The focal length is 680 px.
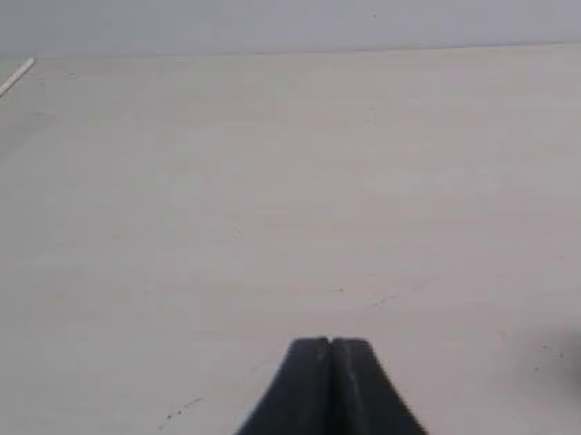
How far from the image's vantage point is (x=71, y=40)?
2.265 feet

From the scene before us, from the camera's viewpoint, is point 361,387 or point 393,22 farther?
point 393,22

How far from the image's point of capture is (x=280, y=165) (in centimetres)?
50.6

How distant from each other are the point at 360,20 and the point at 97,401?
43.8cm

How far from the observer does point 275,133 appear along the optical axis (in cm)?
54.4

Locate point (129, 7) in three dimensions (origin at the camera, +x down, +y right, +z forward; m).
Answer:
(-0.201, -0.153, 0.661)

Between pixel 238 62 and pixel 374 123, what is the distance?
183mm

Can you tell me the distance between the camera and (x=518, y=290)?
37.7 centimetres

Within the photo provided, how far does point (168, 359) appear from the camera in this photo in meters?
0.363

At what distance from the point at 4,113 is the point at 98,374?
13.40 inches

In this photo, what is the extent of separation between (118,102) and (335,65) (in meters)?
0.200

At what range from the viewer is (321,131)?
0.540m

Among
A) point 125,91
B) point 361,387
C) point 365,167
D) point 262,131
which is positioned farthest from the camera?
point 125,91

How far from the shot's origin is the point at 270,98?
59.4 cm

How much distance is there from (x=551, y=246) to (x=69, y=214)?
0.317 metres

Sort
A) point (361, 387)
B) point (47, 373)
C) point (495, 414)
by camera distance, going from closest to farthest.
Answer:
point (361, 387) → point (495, 414) → point (47, 373)

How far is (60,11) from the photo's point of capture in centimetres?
67.2

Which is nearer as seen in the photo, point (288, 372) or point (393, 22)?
point (288, 372)

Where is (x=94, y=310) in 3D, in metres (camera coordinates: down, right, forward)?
(0.053, -0.112, 0.399)

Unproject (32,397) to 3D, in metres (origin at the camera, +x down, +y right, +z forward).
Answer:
(0.090, -0.128, 0.353)

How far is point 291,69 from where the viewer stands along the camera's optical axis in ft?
2.102

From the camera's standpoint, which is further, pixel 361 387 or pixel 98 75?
pixel 98 75

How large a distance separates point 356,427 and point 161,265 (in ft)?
1.144
